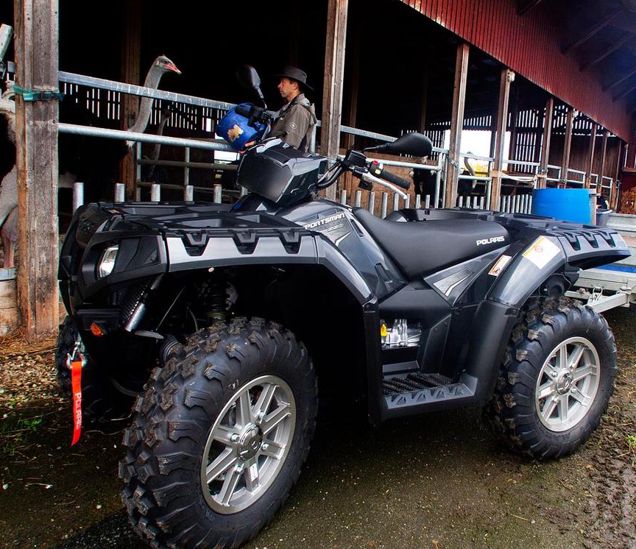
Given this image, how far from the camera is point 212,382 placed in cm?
189

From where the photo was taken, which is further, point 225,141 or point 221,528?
point 225,141

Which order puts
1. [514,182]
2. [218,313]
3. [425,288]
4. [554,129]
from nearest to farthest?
1. [218,313]
2. [425,288]
3. [514,182]
4. [554,129]

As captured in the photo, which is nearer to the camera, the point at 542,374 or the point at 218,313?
the point at 218,313

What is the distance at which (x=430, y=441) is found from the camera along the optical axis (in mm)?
3138

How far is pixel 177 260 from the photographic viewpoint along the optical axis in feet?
5.82

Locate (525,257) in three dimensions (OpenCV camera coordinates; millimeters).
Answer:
(1008, -84, 2844)

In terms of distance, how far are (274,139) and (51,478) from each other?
178 centimetres

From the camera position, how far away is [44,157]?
409 cm

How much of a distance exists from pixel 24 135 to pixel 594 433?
4.06 m

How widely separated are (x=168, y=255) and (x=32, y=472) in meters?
1.50

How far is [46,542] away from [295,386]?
106 cm

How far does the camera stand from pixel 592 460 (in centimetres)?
296

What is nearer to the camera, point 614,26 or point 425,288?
point 425,288

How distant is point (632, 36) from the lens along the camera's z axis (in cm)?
1395

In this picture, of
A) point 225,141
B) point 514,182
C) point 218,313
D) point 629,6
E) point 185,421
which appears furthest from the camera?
point 514,182

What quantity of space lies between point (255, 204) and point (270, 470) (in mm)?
1075

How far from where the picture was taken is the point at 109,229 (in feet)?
6.94

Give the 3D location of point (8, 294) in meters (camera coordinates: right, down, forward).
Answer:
(-2.15, 0.14, 4.12)

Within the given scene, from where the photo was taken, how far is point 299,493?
2.54 meters

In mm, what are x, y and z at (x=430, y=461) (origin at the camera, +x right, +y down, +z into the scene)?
(565, 933, 2903)

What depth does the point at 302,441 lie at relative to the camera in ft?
7.42

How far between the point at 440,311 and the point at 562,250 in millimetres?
754
